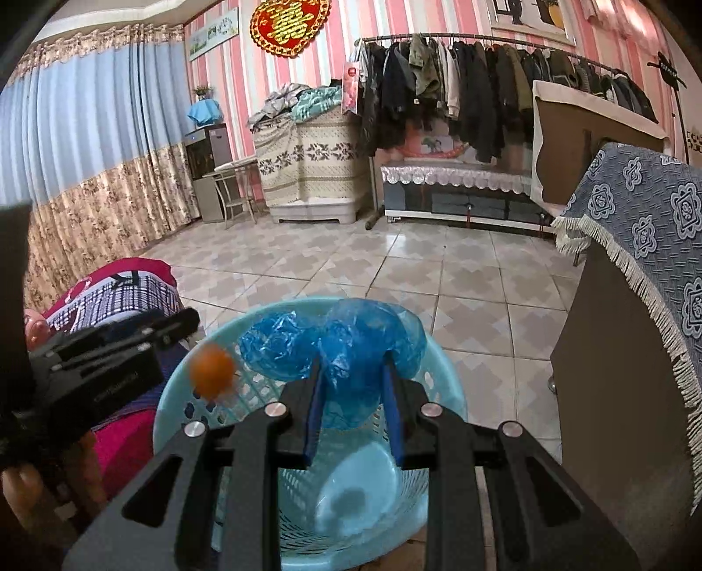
The camera sees the spot at pixel (505, 343) at a depth of 823 millimeters.
The distance between the lens and the spot at pixel (516, 377) is 700 millimeters.
The distance from the camera to the spot at pixel (306, 294) comes out to 1213 millimeters.
Of the two, the spot at pixel (449, 335) and the spot at pixel (240, 196), the farther is the spot at pixel (240, 196).
The distance from the camera to the spot at pixel (534, 183) is 1157 millimeters.
The actual distance between the spot at pixel (505, 343) and the spot at pixel (516, 377) is close to 152 millimeters.
The spot at pixel (123, 254) lies at roughly 1920 millimeters from the camera.
